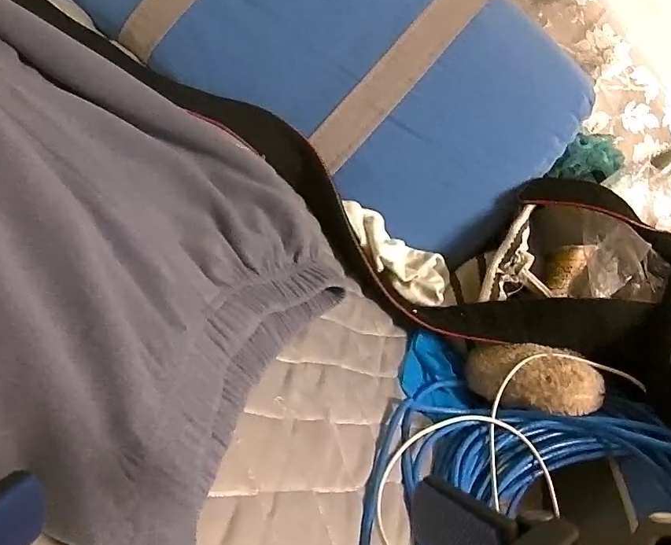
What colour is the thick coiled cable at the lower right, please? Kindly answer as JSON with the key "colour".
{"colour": "blue"}
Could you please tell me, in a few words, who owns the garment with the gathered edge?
Can't tell from the photo.
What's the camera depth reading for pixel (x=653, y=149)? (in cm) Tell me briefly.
Depth: 71.3cm.
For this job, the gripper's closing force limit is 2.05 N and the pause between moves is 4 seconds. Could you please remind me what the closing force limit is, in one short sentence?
The closing force limit is 2.05 N.
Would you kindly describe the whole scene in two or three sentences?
A grey garment with a gathered elastic edge lies over a beige quilted surface. Behind it is a padded blue item with tan straps, next to an open black bag or case with red trim. At the lower right are a coil of blue cable, a thin white cord and a fuzzy brown rounded object.
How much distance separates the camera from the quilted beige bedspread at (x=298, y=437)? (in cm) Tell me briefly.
About 31.2cm from the camera.
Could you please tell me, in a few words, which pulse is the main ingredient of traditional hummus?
Chickpeas.
